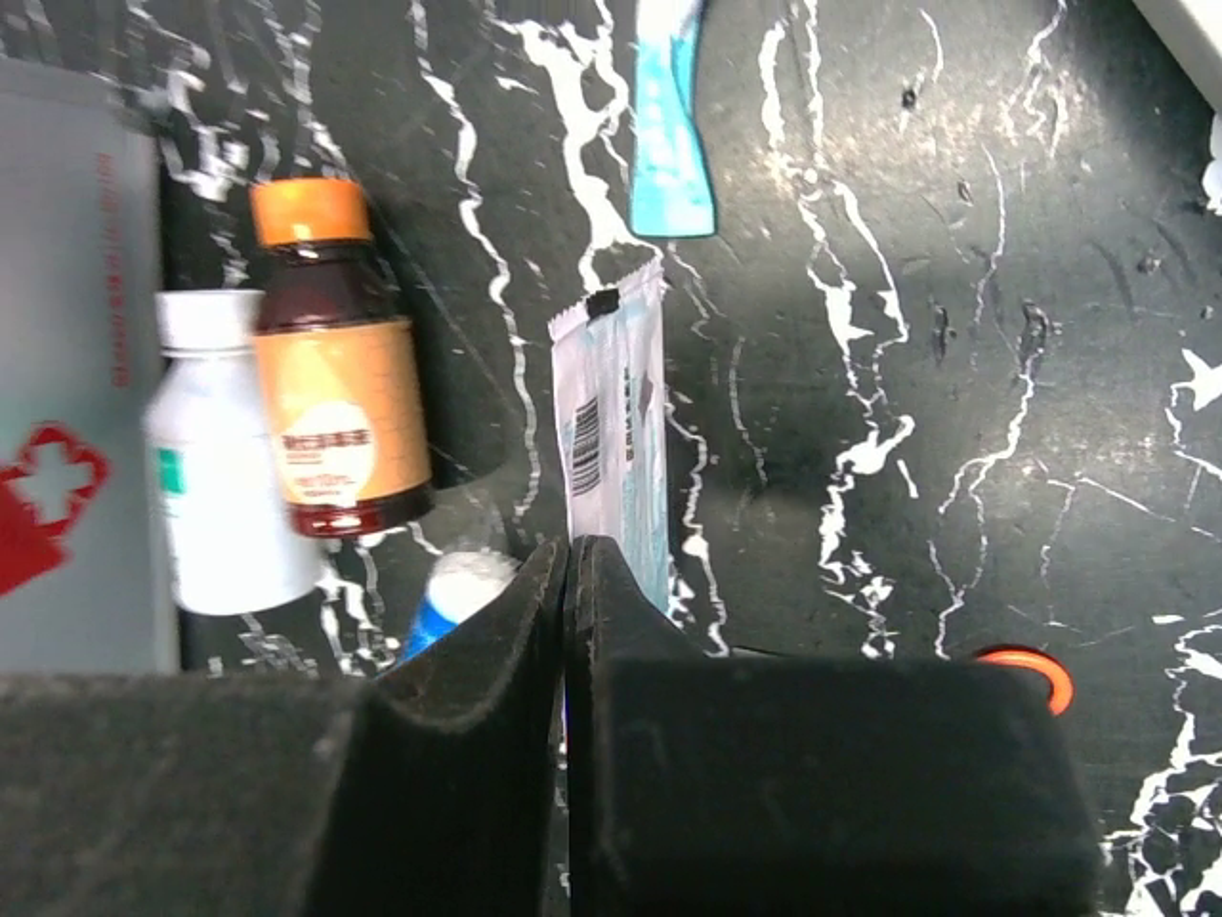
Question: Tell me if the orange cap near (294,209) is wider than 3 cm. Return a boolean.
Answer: false

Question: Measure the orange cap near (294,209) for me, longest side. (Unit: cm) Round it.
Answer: around 3 cm

